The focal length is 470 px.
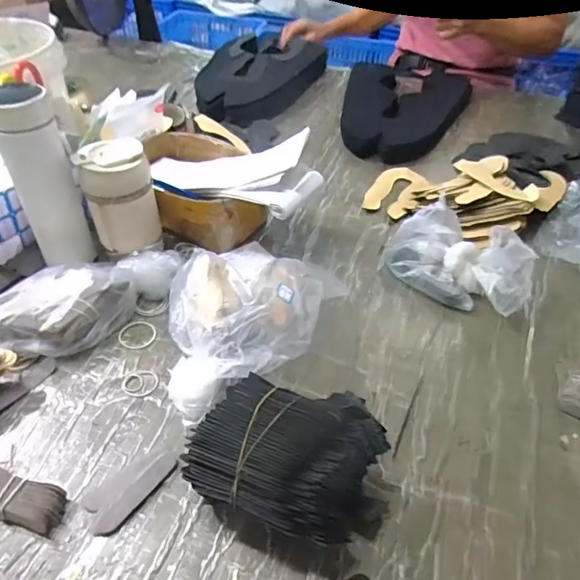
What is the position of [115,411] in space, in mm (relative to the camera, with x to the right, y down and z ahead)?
(-180, 125, 485)

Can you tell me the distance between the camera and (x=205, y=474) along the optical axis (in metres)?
0.37

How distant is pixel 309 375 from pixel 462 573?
0.23 meters

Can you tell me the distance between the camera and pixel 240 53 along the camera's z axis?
0.99 meters

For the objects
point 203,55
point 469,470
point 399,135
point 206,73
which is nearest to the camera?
point 469,470

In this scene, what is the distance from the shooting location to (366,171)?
2.653 feet

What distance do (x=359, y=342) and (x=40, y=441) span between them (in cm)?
34.5

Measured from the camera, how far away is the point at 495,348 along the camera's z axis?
1.798ft

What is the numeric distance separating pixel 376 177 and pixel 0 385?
2.015ft

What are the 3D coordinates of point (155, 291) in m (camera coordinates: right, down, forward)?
(-0.166, 0.001, 0.585)

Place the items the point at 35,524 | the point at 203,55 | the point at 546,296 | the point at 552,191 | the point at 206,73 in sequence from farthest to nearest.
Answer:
the point at 203,55 → the point at 206,73 → the point at 552,191 → the point at 546,296 → the point at 35,524

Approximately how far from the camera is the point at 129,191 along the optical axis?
55.7 centimetres

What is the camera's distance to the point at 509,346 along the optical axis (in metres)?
0.55

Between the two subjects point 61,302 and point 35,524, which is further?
point 61,302

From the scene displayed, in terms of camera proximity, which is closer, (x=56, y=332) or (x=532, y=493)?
(x=532, y=493)

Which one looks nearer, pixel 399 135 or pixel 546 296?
pixel 546 296

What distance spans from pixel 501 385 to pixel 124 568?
1.320ft

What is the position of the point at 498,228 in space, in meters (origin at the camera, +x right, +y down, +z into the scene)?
(0.243, -0.071, 0.550)

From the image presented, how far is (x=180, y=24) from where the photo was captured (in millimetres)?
1871

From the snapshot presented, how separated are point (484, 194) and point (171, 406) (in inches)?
20.23

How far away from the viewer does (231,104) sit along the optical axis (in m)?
0.90

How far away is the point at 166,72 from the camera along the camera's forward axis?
1064 millimetres

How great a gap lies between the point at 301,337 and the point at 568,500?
0.940 ft
